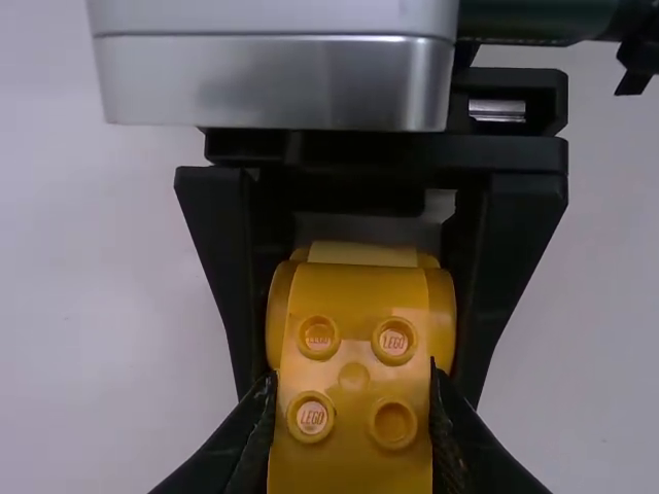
* **camera-to-spot at pixel (348, 290) distance:** 9.9 centimeters
* **camera-nearest of the spot at pixel (594, 270) and the spot at pixel (450, 132):** The spot at pixel (450, 132)
* **distance between the spot at pixel (628, 449) and the spot at pixel (450, 132):** 11.4 centimeters
* **the spot at pixel (521, 379)-the spot at pixel (89, 121) closer to camera:** The spot at pixel (521, 379)
